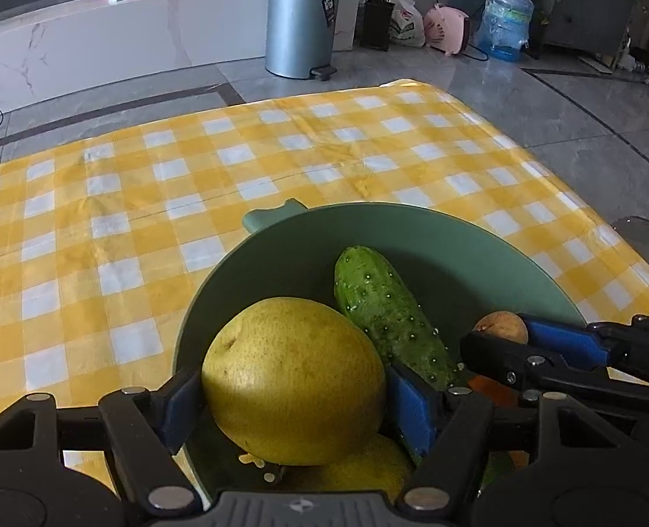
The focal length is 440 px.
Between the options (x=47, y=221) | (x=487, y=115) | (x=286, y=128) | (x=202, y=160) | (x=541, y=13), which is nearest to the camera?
(x=47, y=221)

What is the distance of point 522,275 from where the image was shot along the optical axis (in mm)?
222

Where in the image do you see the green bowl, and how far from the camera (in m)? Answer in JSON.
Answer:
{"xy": [502, 251], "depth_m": 0.226}

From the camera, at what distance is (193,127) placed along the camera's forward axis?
1.363 ft

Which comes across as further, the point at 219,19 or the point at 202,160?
the point at 219,19

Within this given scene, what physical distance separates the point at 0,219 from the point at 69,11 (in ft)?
4.27

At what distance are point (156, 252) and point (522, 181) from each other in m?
0.36

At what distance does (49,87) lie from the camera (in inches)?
47.82

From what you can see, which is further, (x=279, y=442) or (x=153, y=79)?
(x=153, y=79)

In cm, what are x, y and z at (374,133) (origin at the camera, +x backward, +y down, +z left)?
(-44.3, -13.6, -5.4)

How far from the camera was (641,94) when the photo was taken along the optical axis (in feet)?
7.79

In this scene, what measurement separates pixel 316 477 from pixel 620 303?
314mm

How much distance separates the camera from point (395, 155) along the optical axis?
41.9 cm

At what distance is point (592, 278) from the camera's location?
0.33 meters

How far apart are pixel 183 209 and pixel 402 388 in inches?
10.19

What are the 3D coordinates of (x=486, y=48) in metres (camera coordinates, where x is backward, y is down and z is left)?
(-2.067, -1.177, -0.901)

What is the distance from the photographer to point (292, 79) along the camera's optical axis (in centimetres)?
145.6

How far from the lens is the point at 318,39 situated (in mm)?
1375
